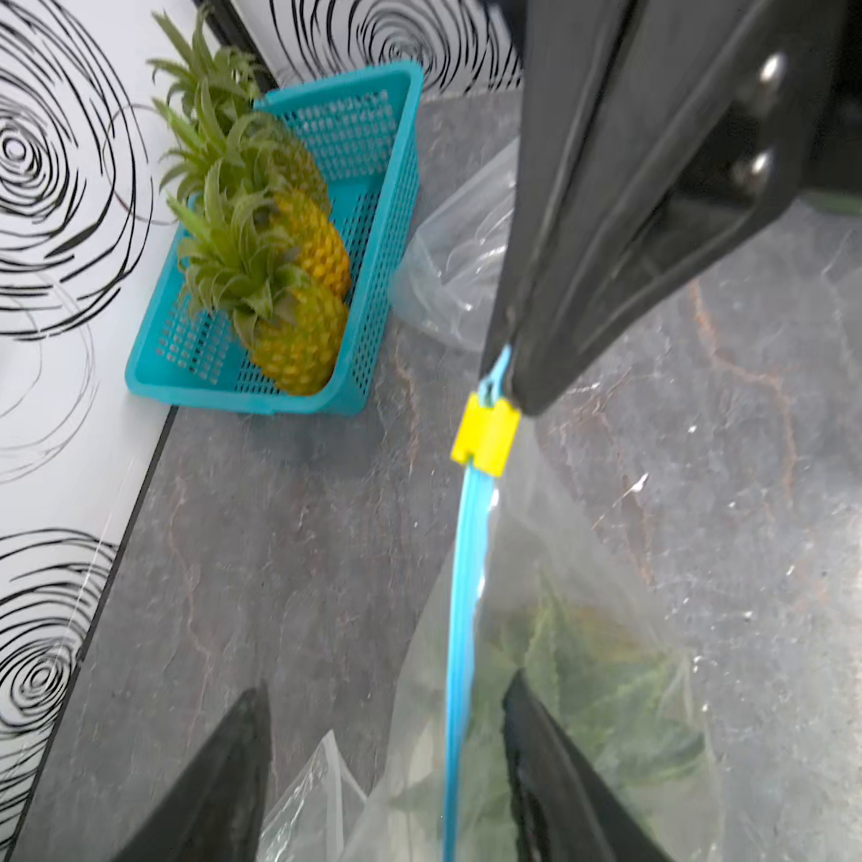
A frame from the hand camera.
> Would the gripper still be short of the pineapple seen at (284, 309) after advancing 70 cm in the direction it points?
no
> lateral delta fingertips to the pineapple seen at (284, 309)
Just about 7.7 cm left.
